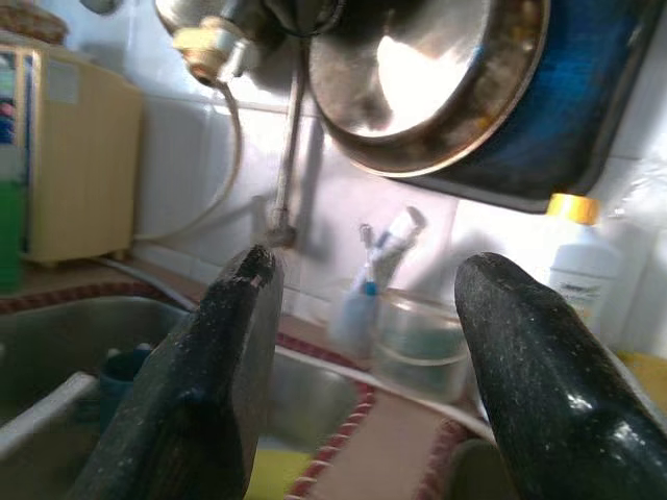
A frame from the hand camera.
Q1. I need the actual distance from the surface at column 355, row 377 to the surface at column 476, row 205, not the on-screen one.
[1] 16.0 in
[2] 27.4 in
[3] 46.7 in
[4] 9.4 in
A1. [4] 9.4 in

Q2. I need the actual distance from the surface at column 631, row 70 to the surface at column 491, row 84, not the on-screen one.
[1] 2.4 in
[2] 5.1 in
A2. [2] 5.1 in

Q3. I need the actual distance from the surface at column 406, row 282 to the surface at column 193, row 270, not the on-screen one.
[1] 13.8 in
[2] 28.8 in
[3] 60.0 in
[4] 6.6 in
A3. [1] 13.8 in

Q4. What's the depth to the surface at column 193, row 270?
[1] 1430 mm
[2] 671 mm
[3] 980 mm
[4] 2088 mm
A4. [2] 671 mm

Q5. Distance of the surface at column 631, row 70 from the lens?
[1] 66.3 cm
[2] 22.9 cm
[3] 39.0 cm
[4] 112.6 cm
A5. [3] 39.0 cm

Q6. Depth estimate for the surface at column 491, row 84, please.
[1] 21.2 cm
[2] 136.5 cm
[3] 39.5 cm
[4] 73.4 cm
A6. [3] 39.5 cm

